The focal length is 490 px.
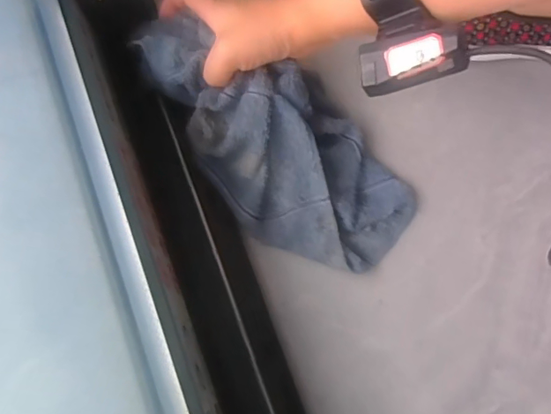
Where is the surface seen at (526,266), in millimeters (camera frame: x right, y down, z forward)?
(221, 52, 420)

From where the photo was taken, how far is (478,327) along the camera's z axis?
0.410m

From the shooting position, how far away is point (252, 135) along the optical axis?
397 millimetres

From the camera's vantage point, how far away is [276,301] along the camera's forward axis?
0.414 meters

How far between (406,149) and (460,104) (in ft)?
0.228

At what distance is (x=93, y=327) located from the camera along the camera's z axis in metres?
0.422

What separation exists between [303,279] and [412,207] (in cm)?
11.6

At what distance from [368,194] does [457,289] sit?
0.113 meters

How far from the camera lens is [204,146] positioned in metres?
0.400

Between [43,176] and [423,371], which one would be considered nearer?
[423,371]

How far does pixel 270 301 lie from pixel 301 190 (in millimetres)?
98

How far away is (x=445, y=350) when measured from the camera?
404mm

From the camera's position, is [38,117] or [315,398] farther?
[38,117]

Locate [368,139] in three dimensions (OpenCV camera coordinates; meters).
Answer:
(0.085, -0.062, 0.448)

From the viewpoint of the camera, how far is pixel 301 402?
15.44 inches

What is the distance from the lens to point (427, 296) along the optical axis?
0.414 m

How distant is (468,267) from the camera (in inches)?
16.62

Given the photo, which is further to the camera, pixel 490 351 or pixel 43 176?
pixel 43 176

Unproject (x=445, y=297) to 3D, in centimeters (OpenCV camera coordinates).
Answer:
(14.7, 7.8, 41.5)

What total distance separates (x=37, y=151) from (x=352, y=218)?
0.941 ft

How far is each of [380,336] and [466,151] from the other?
18.9 cm
